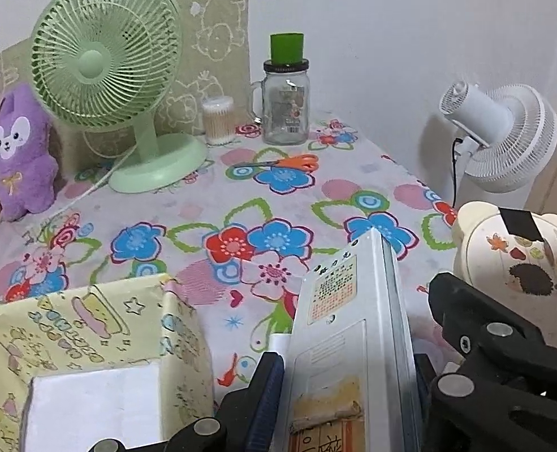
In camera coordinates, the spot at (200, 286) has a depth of 336 mm.
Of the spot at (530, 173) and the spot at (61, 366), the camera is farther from the spot at (530, 173).
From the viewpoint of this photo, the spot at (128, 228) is 421 mm away.
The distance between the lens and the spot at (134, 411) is 226 mm.
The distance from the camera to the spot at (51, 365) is 235 mm.
